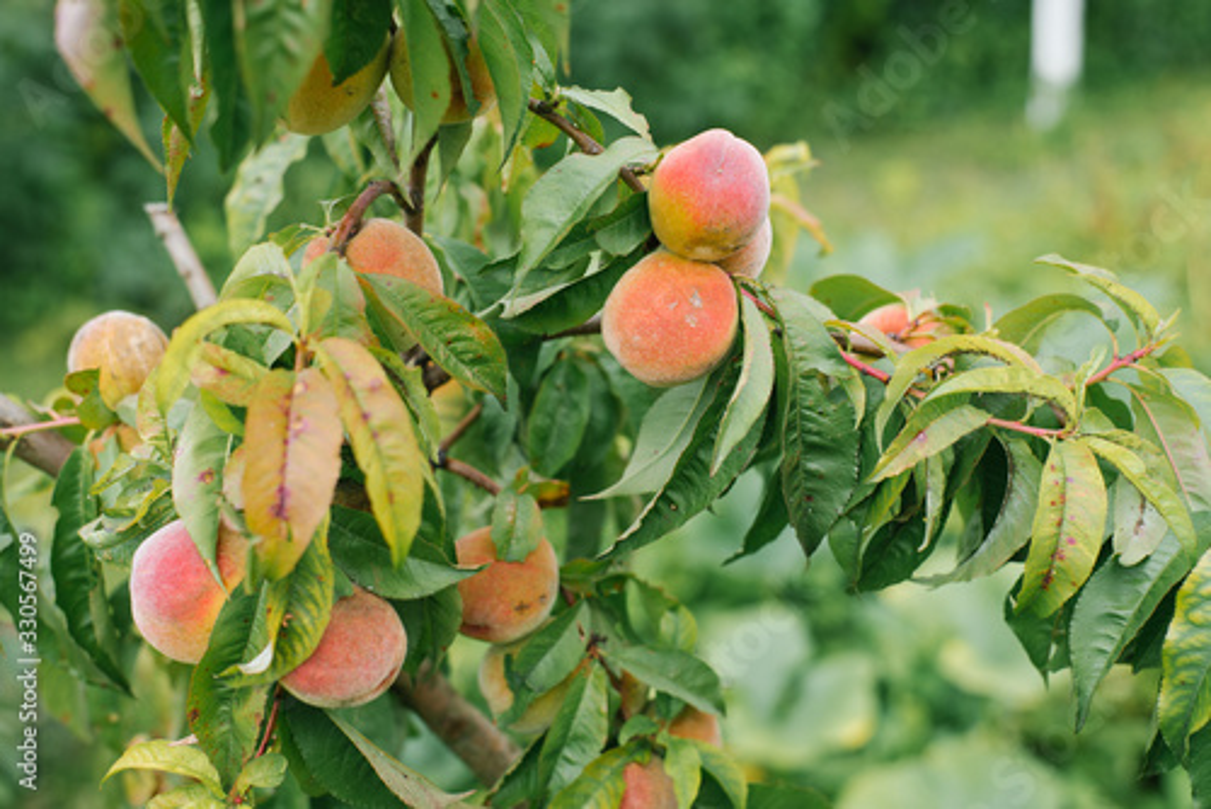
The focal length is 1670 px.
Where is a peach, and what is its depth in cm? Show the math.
Pixel: (182, 589)
Endpoints: (161, 652), (221, 526)
Size in the image = √((221 − 161)² + (652 − 526)²) = 140 px
Actual size ≈ 6.1 cm
Depth = focal length × actual size / size in the image = 1670 × 6.1 / 140 = 72.8 cm
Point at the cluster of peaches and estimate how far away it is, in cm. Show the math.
Pixel: (691, 260)
Endpoints: (647, 383), (735, 136)
Size in the image = √((735 − 647)² + (383 − 136)²) = 262 px
Actual size ≈ 11.9 cm
Depth = focal length × actual size / size in the image = 1670 × 11.9 / 262 = 75.9 cm
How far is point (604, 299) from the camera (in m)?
0.799
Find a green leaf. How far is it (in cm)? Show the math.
Pixel: (81, 567)
Endpoints: (69, 456), (112, 684)
Size in the image = √((112 − 69)² + (684 − 456)²) = 232 px
Actual size ≈ 12.2 cm
Depth = focal length × actual size / size in the image = 1670 × 12.2 / 232 = 87.8 cm
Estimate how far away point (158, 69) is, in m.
0.631
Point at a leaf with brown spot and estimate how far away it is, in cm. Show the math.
Pixel: (379, 439)
Endpoints: (345, 337), (403, 560)
Size in the image = √((403 − 345)² + (560 − 337)²) = 230 px
Actual size ≈ 8.9 cm
Depth = focal length × actual size / size in the image = 1670 × 8.9 / 230 = 64.6 cm
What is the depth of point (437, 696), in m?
1.000
